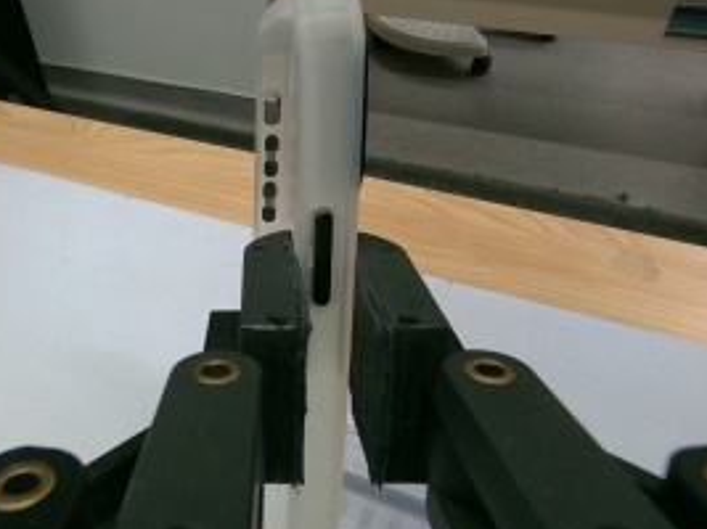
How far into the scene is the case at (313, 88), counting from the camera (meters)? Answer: 0.083 meters
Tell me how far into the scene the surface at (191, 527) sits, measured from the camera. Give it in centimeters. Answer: 4.7 centimeters
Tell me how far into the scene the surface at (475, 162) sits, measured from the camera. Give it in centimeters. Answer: 147.3 centimeters
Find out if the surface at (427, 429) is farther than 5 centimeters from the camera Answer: yes
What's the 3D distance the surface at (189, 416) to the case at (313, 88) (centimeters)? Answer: 4.9 centimeters
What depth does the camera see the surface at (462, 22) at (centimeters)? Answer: 124.5 centimeters
